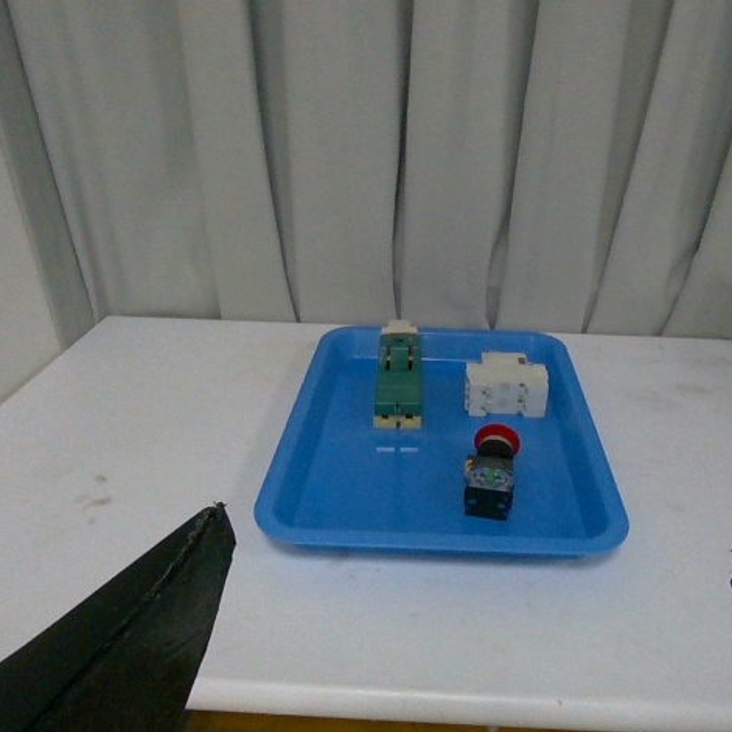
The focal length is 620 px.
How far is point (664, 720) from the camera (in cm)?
34.6
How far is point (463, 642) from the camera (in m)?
0.381
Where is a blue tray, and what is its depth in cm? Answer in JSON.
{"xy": [350, 485], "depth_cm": 50.1}
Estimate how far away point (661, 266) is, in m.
0.694
